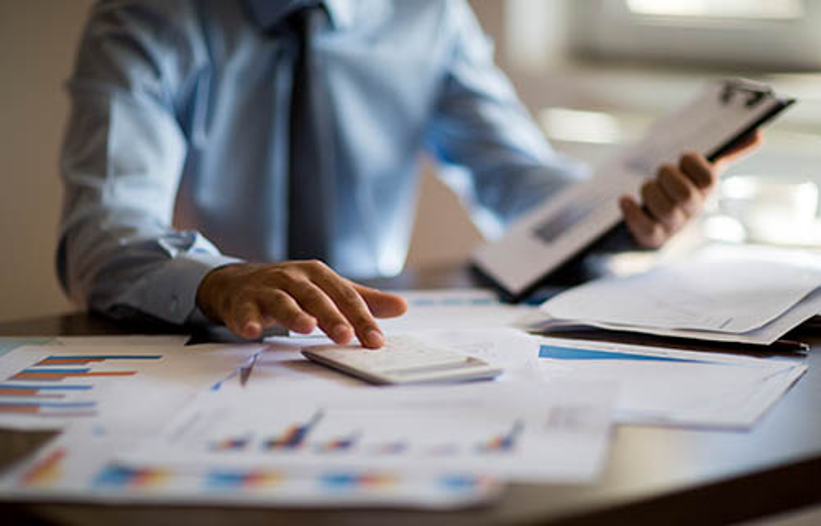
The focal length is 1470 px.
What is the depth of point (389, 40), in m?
1.70
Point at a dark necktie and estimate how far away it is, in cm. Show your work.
Location: (311, 145)
Opposite edges: (311, 7), (311, 257)
Apparent span = 257 − 7 = 250 px
Physical span ≈ 26.5 cm
Distance = focal length × physical span ÷ apparent span = 1470 × 26.5 ÷ 250 = 155.8 cm
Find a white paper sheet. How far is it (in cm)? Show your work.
Location: (399, 428)
Opposite edges: (123, 457), (606, 428)
Apparent span = √((606 − 123)² + (457 − 428)²) = 484 px
Physical span ≈ 29.2 cm
Distance = focal length × physical span ÷ apparent span = 1470 × 29.2 ÷ 484 = 88.7 cm
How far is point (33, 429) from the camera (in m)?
0.92
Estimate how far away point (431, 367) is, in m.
1.00
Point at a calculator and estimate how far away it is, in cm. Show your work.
Location: (403, 362)
Opposite edges: (302, 354), (501, 369)
Apparent span = √((501 − 302)² + (369 − 354)²) = 200 px
Physical span ≈ 13.7 cm
Distance = focal length × physical span ÷ apparent span = 1470 × 13.7 ÷ 200 = 100.7 cm
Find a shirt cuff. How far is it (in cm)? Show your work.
Location: (183, 286)
Opposite edges: (158, 316), (210, 253)
Apparent span = √((210 − 158)² + (316 − 253)²) = 82 px
Physical span ≈ 6.6 cm
Distance = focal length × physical span ÷ apparent span = 1470 × 6.6 ÷ 82 = 118.3 cm
